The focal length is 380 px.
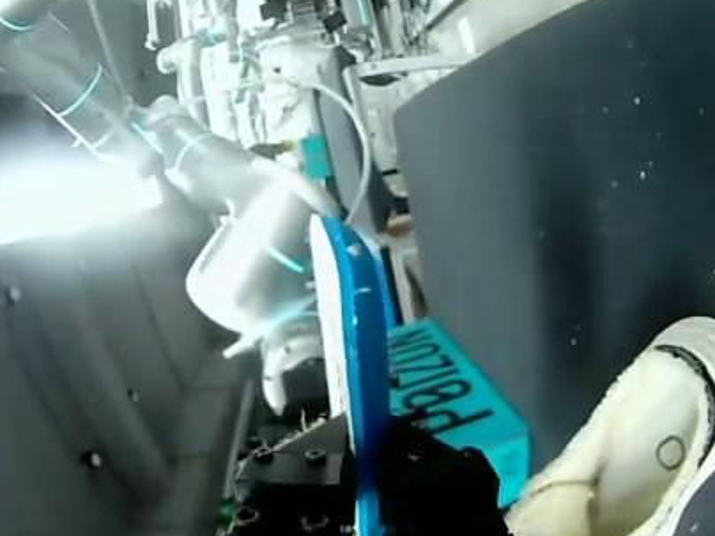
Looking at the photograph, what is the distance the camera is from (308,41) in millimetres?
3575

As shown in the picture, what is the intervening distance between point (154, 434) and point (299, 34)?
13.986 feet

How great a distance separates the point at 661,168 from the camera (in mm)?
147

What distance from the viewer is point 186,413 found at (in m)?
3.764

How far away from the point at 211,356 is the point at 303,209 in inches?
198.44

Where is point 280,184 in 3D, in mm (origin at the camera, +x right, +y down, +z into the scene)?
(-75, -82, 355)

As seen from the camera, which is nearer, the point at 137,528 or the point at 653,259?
the point at 653,259

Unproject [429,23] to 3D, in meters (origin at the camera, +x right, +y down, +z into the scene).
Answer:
(0.406, -1.423, 1.810)

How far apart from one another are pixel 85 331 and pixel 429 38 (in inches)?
132.61

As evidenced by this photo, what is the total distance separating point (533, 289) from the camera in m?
0.328

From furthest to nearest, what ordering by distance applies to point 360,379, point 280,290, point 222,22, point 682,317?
point 222,22
point 280,290
point 682,317
point 360,379

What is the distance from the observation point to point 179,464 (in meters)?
3.031

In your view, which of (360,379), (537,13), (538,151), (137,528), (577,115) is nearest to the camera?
(360,379)

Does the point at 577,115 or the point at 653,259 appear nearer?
the point at 653,259

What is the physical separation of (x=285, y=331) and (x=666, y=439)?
13.39 inches

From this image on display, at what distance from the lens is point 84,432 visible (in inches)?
84.30

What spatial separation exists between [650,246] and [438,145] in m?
0.355

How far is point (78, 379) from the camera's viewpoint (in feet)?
7.450

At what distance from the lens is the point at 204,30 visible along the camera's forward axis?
1.347 m

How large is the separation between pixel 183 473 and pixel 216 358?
78.90 inches

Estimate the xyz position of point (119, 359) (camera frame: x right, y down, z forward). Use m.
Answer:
(-2.242, 0.838, 2.924)

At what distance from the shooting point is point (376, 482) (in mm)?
88

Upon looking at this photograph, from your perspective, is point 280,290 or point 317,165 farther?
point 317,165
